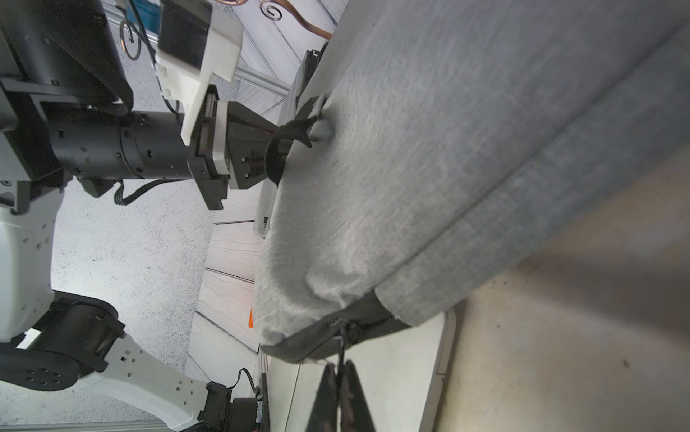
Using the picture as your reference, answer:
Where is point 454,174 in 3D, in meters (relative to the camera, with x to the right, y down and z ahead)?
(0.030, -0.012, 0.063)

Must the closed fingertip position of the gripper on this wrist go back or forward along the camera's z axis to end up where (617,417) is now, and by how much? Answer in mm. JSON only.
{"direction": "back", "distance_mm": 30}

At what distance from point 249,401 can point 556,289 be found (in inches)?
20.97

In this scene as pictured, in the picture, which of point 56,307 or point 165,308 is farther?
point 165,308

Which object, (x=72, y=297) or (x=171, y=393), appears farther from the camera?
(x=171, y=393)

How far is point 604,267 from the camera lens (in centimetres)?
7.4

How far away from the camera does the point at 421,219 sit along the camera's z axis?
7.0cm

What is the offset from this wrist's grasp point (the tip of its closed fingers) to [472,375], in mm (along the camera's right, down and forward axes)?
(56, 10, 9)

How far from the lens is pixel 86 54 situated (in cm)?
16.7

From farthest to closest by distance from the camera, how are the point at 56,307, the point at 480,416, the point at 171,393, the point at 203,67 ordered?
the point at 171,393 > the point at 56,307 > the point at 203,67 > the point at 480,416

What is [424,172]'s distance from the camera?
0.233 feet

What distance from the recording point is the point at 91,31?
16.5cm

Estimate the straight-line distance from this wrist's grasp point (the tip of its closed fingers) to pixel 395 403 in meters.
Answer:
0.065

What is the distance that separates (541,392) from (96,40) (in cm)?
30.7

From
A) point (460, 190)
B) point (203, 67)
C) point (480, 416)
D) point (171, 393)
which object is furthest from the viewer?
point (171, 393)

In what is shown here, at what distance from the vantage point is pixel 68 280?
0.665 metres

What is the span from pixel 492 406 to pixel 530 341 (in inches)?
1.16

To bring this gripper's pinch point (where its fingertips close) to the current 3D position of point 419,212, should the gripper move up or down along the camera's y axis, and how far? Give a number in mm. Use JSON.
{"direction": "up", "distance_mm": 54}

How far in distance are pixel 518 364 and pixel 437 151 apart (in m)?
0.081

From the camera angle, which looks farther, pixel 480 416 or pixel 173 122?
pixel 173 122

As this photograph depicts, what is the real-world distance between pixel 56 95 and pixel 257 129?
138mm

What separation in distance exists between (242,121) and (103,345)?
0.373 m

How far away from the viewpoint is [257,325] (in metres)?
0.107

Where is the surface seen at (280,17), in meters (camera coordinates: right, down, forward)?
(-0.131, -0.415, 0.519)

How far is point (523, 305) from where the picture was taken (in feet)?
0.303

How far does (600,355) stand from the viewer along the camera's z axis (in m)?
0.071

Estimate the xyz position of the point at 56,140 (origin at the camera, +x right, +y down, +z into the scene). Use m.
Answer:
(-0.224, -0.062, 0.190)
